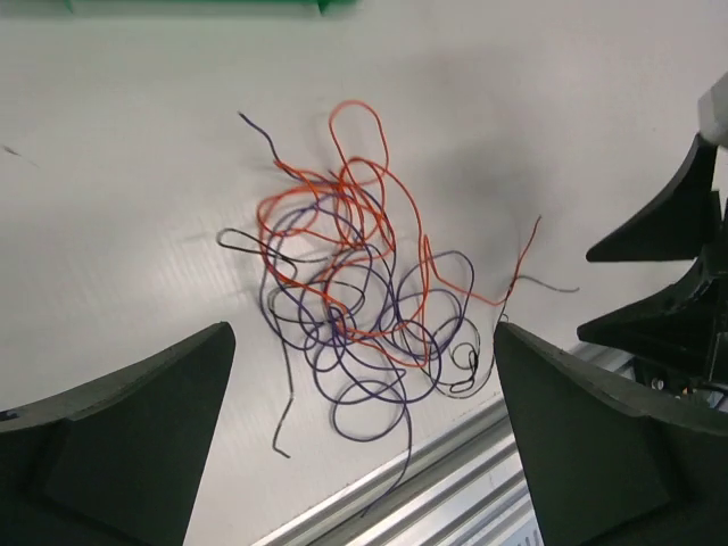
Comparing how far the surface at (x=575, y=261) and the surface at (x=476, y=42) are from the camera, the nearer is the surface at (x=476, y=42).
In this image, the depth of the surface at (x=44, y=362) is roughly 9.7 inches.
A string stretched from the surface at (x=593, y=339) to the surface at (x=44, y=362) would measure 13.3 inches.
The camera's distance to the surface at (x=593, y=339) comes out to 11.8 inches.
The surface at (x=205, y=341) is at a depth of 5.0 inches.
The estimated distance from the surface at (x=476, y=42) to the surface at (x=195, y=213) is 10.7 inches.
